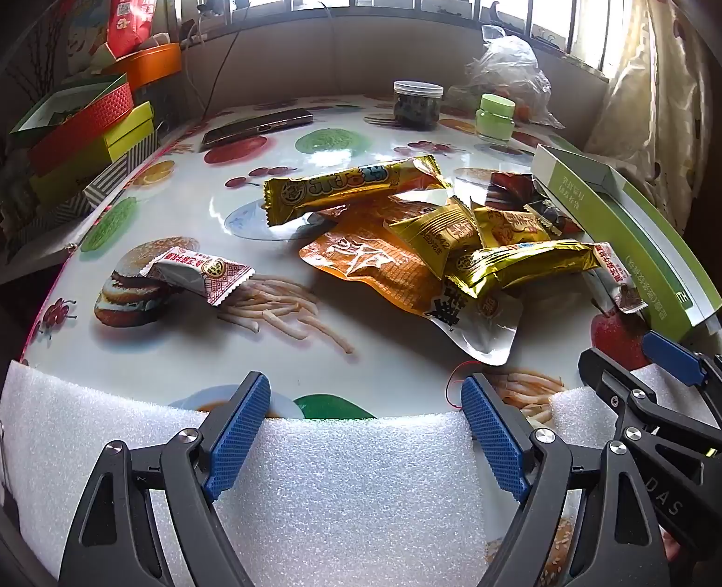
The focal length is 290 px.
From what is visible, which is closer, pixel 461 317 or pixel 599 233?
pixel 461 317

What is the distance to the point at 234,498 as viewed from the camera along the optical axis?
82 millimetres

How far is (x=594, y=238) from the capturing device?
18.7 cm

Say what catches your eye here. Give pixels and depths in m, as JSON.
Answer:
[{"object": "long gold bar", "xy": [351, 187], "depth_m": 0.177}, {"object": "phone", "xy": [258, 126], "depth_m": 0.329}, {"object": "orange pouch", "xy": [375, 263], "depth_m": 0.152}]

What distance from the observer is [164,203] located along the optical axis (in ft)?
0.737

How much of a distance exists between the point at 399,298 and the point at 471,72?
0.545m

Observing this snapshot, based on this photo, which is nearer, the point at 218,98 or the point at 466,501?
the point at 466,501

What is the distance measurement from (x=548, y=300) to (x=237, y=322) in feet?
0.592

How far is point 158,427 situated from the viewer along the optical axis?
9.8cm

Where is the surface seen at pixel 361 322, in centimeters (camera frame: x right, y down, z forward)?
(0.0, 1.4, 14.1)

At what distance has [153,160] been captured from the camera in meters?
0.321

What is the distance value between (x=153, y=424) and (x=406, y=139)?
0.355 m

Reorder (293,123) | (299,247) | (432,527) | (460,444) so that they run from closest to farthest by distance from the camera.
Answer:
(432,527)
(460,444)
(299,247)
(293,123)

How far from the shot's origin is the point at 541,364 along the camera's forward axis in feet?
0.403

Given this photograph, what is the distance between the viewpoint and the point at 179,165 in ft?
0.942

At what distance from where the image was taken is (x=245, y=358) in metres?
0.127

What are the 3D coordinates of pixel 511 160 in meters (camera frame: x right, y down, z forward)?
(0.182, -0.164, 0.288)

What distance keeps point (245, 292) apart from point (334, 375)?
2.83 inches
